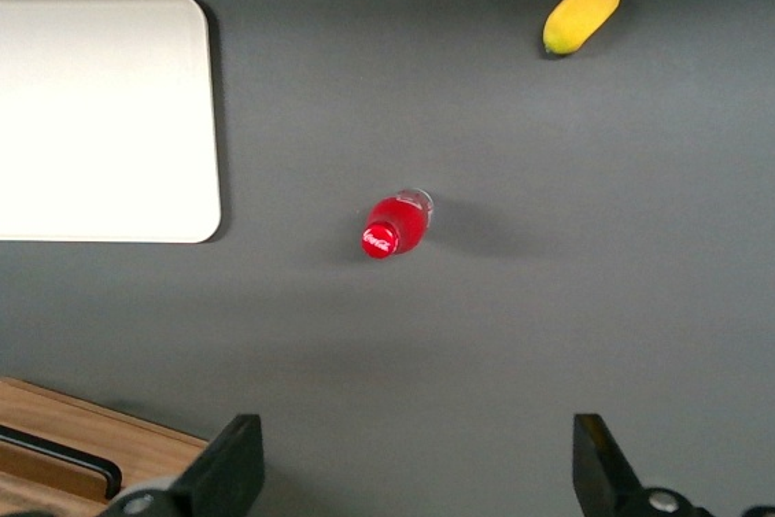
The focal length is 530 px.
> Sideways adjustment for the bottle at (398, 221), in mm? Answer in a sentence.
The lateral move that lines the hand up with the bottle at (398, 221) is 30 millimetres to the left.
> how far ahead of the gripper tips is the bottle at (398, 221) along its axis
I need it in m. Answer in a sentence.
Measured along the approach axis, the fingertips are short of the bottle at (398, 221) by 0.283 metres.
